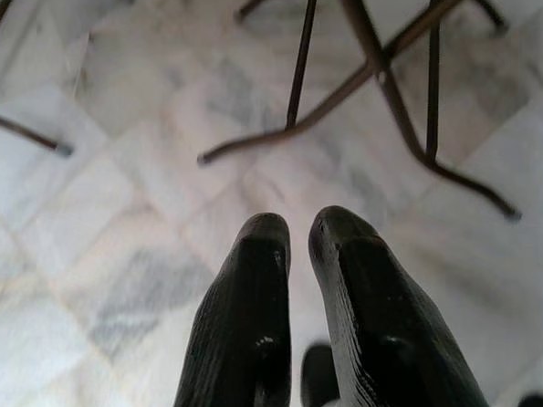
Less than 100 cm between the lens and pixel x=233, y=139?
Yes
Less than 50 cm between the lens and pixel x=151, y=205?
No
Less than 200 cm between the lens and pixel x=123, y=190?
Yes
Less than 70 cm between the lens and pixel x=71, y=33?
No
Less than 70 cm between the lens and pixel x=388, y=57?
Yes
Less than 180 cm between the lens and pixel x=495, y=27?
Yes
